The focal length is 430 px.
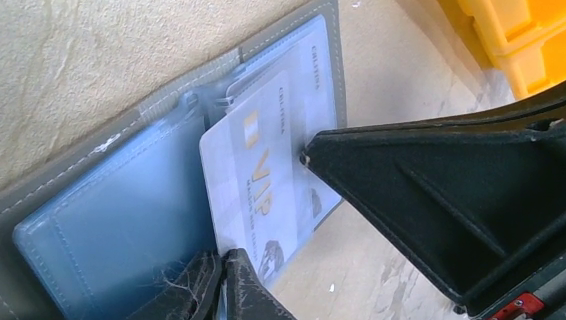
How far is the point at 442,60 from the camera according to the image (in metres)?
0.309

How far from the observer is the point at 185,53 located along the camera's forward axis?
13.3 centimetres

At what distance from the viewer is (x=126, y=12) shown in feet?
0.377

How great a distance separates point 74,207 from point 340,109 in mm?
140

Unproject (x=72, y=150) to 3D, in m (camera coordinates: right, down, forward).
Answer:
(-0.055, -0.003, 0.109)

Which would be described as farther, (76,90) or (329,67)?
(329,67)

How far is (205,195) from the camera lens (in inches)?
5.29

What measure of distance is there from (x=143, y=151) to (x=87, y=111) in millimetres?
18

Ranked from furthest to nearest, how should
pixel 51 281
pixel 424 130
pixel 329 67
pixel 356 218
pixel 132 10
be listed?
1. pixel 356 218
2. pixel 329 67
3. pixel 424 130
4. pixel 132 10
5. pixel 51 281

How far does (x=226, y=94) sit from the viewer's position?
0.132 metres

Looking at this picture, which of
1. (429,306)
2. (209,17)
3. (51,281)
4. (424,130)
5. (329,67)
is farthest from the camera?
(429,306)

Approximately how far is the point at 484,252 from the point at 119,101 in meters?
0.131

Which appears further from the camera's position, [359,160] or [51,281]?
[359,160]

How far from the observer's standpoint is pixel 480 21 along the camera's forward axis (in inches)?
10.53

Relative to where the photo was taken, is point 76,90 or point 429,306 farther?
point 429,306

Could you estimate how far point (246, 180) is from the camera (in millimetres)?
143

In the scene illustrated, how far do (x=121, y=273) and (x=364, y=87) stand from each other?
16.1 centimetres

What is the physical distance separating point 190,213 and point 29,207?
4.7 cm

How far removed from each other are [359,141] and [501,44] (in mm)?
183

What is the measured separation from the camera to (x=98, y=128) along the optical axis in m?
0.114

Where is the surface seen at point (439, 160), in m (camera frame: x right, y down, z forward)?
(0.055, 0.000, 0.156)

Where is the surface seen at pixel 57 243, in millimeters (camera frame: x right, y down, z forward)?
(-53, 19, 95)

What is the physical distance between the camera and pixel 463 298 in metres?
0.154
